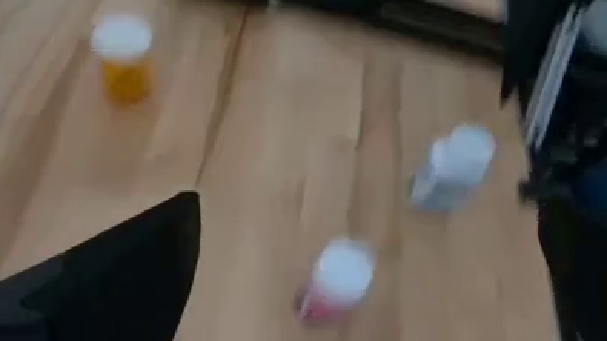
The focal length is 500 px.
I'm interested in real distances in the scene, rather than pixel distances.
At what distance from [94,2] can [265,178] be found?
0.255 meters

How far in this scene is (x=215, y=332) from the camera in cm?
37.1

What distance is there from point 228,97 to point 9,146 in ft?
0.602

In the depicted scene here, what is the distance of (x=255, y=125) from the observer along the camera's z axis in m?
0.471

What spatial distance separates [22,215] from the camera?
0.379 metres

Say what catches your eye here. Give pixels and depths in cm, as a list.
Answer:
- pink bottle (337, 278): 33.1 cm

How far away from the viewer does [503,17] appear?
0.614m

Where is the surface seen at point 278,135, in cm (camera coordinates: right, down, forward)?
(-2.2, -3.3, 47.1)

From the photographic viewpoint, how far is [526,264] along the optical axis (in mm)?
464

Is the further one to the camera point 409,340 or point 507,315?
point 507,315

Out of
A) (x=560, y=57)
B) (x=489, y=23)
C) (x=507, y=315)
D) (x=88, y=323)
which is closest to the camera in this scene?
(x=88, y=323)

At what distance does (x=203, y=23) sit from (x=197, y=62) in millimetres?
55

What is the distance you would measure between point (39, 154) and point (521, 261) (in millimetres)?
432

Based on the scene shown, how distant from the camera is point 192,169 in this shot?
0.431 m

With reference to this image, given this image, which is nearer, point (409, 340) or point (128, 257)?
point (128, 257)

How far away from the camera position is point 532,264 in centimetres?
46.6

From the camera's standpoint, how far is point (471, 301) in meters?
0.432

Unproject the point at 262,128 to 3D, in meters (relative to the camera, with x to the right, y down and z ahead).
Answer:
(-0.038, -0.040, 0.470)
